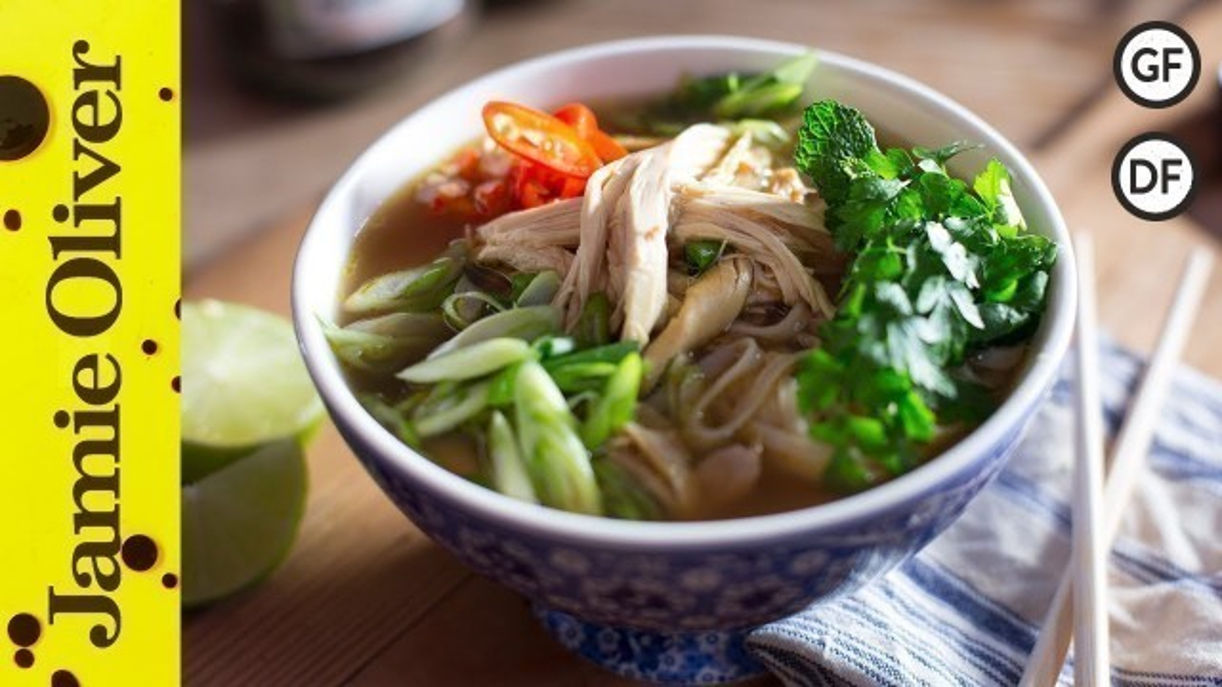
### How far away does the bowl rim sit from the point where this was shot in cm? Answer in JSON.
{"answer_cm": 42.1}

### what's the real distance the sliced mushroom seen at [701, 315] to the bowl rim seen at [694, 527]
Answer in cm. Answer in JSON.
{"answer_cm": 5.6}

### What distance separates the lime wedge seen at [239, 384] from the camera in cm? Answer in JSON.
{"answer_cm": 54.8}

